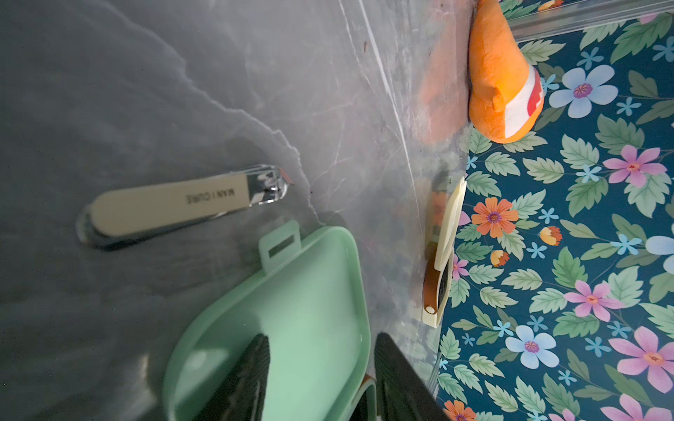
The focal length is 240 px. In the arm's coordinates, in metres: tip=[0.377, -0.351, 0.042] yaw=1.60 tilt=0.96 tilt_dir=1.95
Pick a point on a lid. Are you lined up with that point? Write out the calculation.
Lid: at (292, 309)
Spot straight below the gripper: (282, 321)
Gap right in the picture ≈ 0.006 m
Gap up in the picture ≈ 0.002 m
Picture right, in the arm's axes = (cos(yaw), sin(yaw)) = (cos(1.60), sin(1.60)) = (-0.029, 1.000)
Picture up, in the arm's axes = (-sin(yaw), cos(yaw)) = (-1.000, -0.029)
Move = gap right × picture right + gap up × picture up = 0.006 × (-0.029, 1.000) + 0.002 × (-1.000, -0.029) = (-0.002, 0.006) m
New position = tip + move = (0.377, -0.351) + (-0.002, 0.006) = (0.375, -0.345) m
Distance to move = √((-0.002)² + 0.006²) = 0.006 m
Lined up (within 0.02 m)? 0.006 < 0.02, so yes
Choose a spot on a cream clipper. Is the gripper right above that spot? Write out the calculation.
Cream clipper: at (172, 204)
Spot straight below the gripper: (282, 321)
Gap right in the picture ≈ -0.040 m
Gap up in the picture ≈ 0.057 m
Picture right, in the arm's axes = (cos(yaw), sin(yaw)) = (cos(1.60), sin(1.60)) = (-0.029, 1.000)
Picture up, in the arm's axes = (-sin(yaw), cos(yaw)) = (-1.000, -0.029)
Move = gap right × picture right + gap up × picture up = -0.040 × (-0.029, 1.000) + 0.057 × (-1.000, -0.029) = (-0.056, -0.042) m
New position = tip + move = (0.377, -0.351) + (-0.056, -0.042) = (0.321, -0.393) m
Distance to move = √((-0.056)² + (-0.042)²) = 0.070 m
Lined up (within 0.02 m)? 0.070 ≥ 0.02, so no
